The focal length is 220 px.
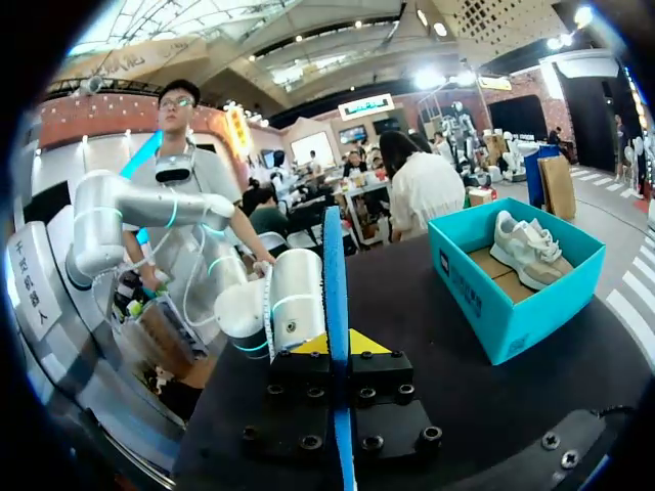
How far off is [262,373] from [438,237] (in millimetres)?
516

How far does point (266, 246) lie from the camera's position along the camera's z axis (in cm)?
162.5

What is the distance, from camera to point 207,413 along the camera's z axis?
31.3 cm

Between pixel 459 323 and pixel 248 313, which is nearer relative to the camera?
pixel 248 313

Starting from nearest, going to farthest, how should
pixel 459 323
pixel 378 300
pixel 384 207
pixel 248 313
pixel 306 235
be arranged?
pixel 248 313 < pixel 459 323 < pixel 378 300 < pixel 306 235 < pixel 384 207

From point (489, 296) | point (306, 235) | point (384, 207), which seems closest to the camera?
point (489, 296)

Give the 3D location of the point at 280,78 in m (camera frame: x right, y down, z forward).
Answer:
(-1.791, -5.082, 4.610)

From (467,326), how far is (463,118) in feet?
13.905

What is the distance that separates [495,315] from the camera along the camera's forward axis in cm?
24.8

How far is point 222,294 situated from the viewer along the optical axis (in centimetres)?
33.1

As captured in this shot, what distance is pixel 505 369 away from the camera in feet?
0.786

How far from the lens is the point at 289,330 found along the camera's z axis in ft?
0.930

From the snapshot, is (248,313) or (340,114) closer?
(248,313)

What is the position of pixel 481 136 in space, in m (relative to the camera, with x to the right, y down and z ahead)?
(3.319, -2.744, 3.802)

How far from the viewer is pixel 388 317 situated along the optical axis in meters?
0.471

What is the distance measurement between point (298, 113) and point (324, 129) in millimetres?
1115

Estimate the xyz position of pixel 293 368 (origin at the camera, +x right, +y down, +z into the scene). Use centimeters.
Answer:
(-2.0, 4.7, 7.6)

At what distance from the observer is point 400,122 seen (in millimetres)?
5457

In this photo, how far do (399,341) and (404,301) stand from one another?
0.125m

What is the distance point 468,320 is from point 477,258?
0.237 m

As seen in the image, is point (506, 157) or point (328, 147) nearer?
point (506, 157)

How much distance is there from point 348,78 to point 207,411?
7294 mm

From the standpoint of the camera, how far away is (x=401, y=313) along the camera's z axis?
1.532ft
